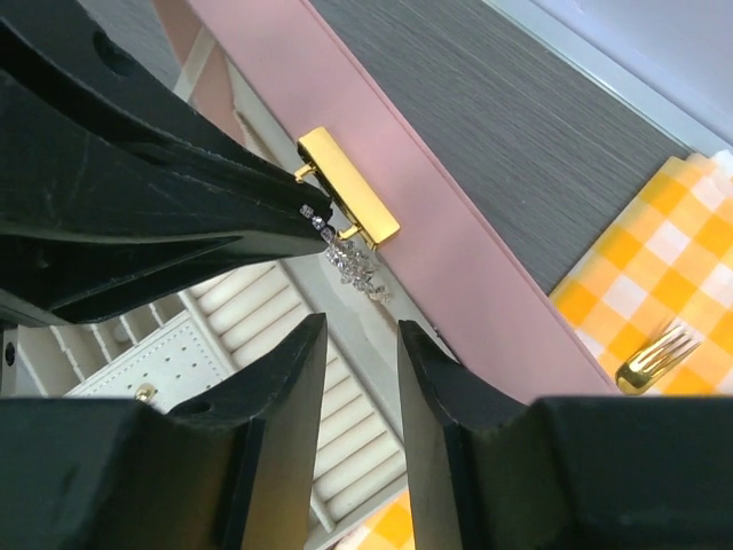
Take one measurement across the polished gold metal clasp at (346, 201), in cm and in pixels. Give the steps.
Physical size ~ 3.1 cm
Edge pixels: (299, 140), (380, 244)
Apparent size = sqrt((380 - 299)**2 + (244 - 140)**2) = 132 px
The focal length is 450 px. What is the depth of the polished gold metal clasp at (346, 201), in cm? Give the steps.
Distance = focal length * physical size / apparent size = 450 * 3.1 / 132 = 10.6 cm
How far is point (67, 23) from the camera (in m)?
0.074
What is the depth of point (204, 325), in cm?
27.7
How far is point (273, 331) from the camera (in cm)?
28.2
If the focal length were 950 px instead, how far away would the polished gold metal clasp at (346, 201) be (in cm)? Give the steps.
Distance = focal length * physical size / apparent size = 950 * 3.1 / 132 = 22.3 cm
